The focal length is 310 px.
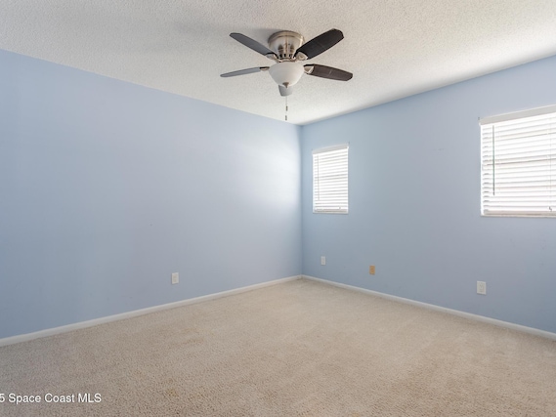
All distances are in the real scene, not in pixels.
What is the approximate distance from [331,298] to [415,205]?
1.49 metres

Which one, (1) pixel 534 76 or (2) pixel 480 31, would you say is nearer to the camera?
(2) pixel 480 31

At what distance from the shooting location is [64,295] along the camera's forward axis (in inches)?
110

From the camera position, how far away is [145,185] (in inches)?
130

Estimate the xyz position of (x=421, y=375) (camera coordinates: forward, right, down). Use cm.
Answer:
(204, 96, 112)

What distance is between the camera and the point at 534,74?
267 cm

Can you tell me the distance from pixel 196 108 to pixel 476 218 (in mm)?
3287

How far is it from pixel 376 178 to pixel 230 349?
264 centimetres

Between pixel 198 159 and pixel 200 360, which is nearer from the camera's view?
pixel 200 360

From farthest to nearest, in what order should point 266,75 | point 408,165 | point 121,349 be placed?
point 408,165
point 266,75
point 121,349

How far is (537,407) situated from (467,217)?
177 cm

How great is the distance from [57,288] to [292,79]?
2.72 m

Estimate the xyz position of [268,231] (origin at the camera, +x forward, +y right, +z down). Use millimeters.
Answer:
(4400, -137, 336)

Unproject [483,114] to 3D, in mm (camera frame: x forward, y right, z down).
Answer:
(2949, 1996, -912)

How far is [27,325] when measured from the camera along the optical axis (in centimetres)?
261

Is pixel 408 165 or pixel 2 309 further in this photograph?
pixel 408 165

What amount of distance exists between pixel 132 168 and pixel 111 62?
1.00 meters

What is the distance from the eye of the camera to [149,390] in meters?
1.91

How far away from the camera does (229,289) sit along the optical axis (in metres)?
3.96

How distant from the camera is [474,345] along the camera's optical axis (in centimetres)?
247

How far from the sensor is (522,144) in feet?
8.96

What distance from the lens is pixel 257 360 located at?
88.9 inches

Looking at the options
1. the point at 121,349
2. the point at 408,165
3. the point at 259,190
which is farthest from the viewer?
the point at 259,190
